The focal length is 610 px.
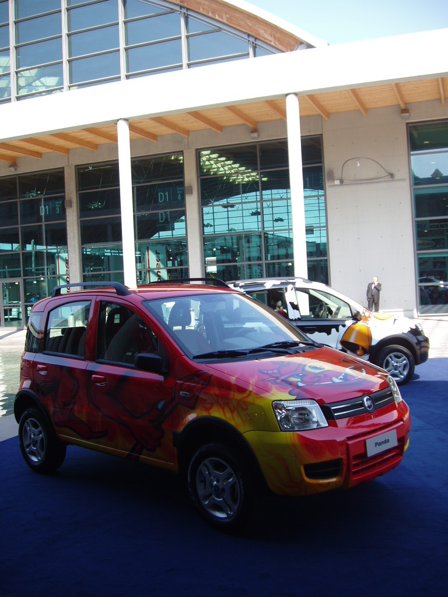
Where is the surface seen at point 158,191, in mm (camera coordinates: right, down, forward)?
(-2655, -4331, 24688)

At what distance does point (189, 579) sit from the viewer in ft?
11.7

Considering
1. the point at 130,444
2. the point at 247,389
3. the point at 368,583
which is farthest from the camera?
the point at 130,444

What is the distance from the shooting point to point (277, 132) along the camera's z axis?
22734 millimetres

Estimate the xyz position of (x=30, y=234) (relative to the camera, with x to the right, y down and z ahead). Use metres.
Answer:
(-8.65, -2.88, 27.28)

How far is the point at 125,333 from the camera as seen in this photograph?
5047 millimetres

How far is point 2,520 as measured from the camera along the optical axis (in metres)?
4.76

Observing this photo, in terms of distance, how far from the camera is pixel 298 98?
63.0 ft

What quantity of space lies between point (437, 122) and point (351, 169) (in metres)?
3.29

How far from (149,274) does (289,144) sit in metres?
9.08

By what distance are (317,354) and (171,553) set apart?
6.11 feet

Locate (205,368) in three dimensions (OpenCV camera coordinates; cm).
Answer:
(-14, 50, 436)

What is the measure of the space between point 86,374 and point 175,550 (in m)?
1.79

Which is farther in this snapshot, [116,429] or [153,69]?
[153,69]

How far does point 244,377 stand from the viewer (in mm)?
4168

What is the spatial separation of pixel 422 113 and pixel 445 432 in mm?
17056

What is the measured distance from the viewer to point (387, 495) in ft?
15.7

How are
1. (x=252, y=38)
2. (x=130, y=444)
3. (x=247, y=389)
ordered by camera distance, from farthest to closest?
(x=252, y=38) > (x=130, y=444) > (x=247, y=389)

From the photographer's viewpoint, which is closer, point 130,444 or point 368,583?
point 368,583

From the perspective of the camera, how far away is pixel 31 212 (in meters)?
27.2

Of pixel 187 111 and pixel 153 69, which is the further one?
pixel 153 69

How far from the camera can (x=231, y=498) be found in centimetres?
411

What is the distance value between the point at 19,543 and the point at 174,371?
1.61 metres
